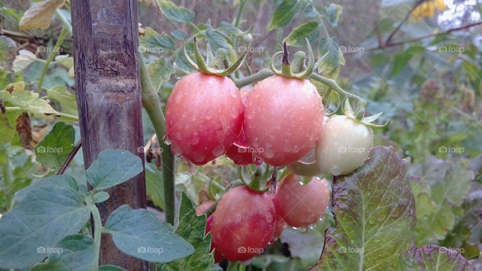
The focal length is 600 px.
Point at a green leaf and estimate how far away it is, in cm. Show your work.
Position in the image: (145, 236)
Edge pixels: (109, 219), (188, 255)
Span in pixels = sqrt((188 - 109)**2 + (255 - 219)**2) = 87 px
Real span ~ 4.3 cm
Depth = focal length * real span / span in pixels = 600 * 4.3 / 87 = 29.7 cm
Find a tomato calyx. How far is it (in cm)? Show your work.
Position in the image: (213, 61)
Edge pixels: (184, 54), (240, 66)
Span in pixels = sqrt((240 - 184)**2 + (66 - 54)**2) = 57 px
Real span ~ 3.3 cm
Depth = focal length * real span / span in pixels = 600 * 3.3 / 57 = 34.7 cm
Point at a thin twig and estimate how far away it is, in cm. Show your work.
Position in the image: (69, 158)
Edge pixels: (58, 174), (81, 140)
Span in pixels = sqrt((81 - 58)**2 + (174 - 140)**2) = 41 px
Real span ~ 2.5 cm
Depth = focal length * real span / span in pixels = 600 * 2.5 / 41 = 36.6 cm
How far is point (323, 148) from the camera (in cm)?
35.3
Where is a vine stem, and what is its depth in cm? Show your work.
Position in the image: (160, 132)
Edge pixels: (140, 54), (173, 223)
Span in pixels = sqrt((173 - 140)**2 + (223 - 54)**2) = 172 px
Real span ~ 10.8 cm
Depth = focal length * real span / span in pixels = 600 * 10.8 / 172 = 37.7 cm
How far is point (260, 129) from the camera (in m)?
0.336
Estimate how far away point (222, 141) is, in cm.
33.9
